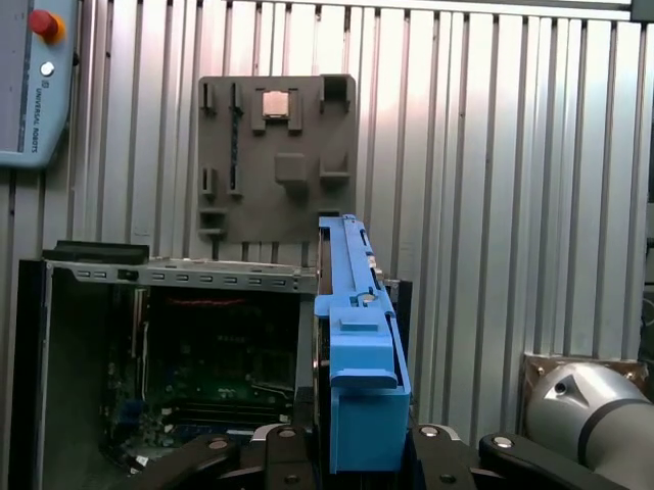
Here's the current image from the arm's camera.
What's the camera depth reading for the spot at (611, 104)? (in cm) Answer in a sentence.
The spot at (611, 104) sits 54.3 cm from the camera.
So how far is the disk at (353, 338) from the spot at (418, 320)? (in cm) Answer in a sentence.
Between the disk at (353, 338) and the spot at (418, 320), the distance is 45.4 cm.
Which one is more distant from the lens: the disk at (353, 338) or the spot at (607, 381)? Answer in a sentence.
Between the disk at (353, 338) and the spot at (607, 381), the object deeper in the scene is the spot at (607, 381).
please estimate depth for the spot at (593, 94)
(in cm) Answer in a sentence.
The picture puts the spot at (593, 94) at a depth of 54.3 cm.
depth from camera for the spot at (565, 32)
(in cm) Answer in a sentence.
From where the picture was taken, the spot at (565, 32) is about 54.3 cm away.
